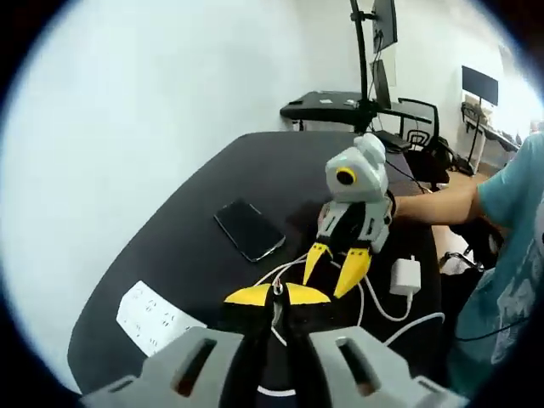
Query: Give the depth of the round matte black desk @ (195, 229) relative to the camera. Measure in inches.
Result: About 14.3 in.
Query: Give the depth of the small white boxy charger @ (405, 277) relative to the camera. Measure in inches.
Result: About 7.0 in.
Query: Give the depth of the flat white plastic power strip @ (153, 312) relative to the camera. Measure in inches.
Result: About 7.5 in.
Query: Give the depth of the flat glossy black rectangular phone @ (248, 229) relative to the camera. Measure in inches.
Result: About 13.4 in.
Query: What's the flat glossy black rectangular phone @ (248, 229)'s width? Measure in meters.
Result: About 0.082 m.
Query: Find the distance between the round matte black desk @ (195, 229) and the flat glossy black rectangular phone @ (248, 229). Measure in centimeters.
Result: About 12.4 cm.
